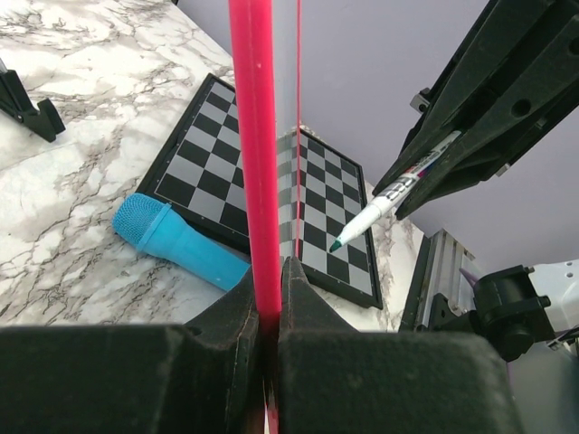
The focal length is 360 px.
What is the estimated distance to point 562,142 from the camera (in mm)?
575

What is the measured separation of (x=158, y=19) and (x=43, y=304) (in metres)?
0.572

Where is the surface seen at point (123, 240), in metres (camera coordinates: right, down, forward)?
(-0.156, 0.017, 0.327)

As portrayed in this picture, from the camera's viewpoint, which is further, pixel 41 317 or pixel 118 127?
pixel 118 127

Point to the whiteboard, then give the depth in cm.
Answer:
(255, 136), 6.8 cm

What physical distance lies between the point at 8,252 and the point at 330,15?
24.45 inches

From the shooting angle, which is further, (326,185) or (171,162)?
(326,185)

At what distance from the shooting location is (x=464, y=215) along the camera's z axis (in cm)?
69.8

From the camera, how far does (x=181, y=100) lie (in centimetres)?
51.7

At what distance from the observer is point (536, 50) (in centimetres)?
17.9

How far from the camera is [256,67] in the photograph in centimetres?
6.0

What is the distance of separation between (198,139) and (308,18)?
38.1 cm

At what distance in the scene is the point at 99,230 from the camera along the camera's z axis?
1.048ft

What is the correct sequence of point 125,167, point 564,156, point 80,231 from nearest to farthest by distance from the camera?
point 80,231
point 125,167
point 564,156

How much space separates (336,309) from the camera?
425 mm

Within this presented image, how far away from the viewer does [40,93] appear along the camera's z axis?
37.7 cm

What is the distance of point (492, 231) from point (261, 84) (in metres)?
0.745

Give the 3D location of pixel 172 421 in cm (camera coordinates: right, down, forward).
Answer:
(-1.2, 2.0, 3.5)
